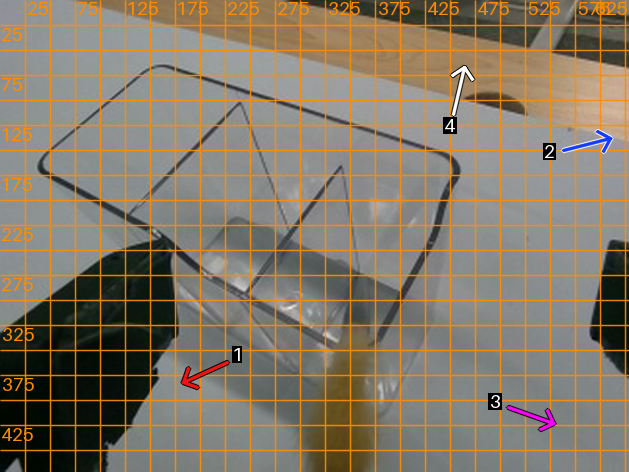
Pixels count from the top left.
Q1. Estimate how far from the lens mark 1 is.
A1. 204mm

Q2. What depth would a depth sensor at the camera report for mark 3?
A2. 166mm

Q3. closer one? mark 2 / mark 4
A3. Mark 2

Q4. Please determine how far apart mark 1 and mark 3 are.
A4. 162mm

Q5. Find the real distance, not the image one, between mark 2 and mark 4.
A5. 126mm

